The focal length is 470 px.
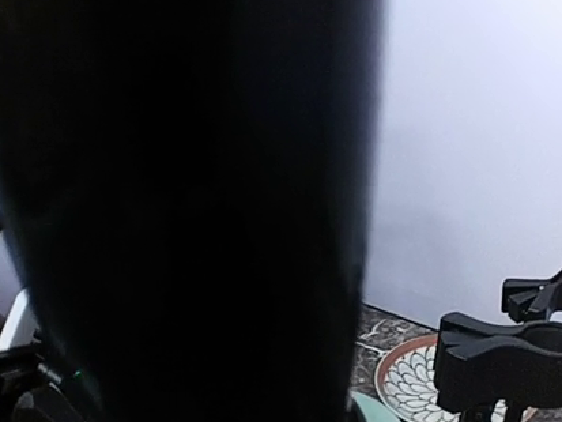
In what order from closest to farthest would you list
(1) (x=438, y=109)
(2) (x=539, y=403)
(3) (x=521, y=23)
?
(2) (x=539, y=403)
(3) (x=521, y=23)
(1) (x=438, y=109)

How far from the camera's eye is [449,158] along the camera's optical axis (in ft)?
2.094

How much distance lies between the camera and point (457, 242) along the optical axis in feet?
2.151

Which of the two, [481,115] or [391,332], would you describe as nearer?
[481,115]

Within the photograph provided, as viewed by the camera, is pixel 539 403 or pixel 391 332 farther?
pixel 391 332

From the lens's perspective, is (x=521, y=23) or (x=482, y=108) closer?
(x=521, y=23)

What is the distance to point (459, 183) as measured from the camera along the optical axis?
0.635 m

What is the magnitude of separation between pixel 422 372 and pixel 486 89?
38.6 centimetres

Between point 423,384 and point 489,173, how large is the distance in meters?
0.297

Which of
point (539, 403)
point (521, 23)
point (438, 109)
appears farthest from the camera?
point (438, 109)

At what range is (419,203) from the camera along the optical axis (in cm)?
69.3

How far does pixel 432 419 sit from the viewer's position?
0.475 m

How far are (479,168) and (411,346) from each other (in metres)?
0.263

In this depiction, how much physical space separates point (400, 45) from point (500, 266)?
0.355 meters

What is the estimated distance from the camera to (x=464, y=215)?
63.8 centimetres

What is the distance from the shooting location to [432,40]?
2.017ft

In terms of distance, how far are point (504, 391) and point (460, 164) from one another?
1.466 ft

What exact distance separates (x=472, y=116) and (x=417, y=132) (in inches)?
3.79

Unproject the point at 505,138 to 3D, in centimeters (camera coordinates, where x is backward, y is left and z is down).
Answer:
(-56.8, -29.8, -10.0)

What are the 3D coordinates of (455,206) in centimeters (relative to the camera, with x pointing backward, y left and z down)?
(-64.9, -25.4, -0.8)

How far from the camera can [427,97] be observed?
0.644 meters

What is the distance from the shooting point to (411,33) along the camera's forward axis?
2.092 feet

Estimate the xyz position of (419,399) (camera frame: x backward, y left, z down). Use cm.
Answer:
(-51.4, -16.7, 22.7)
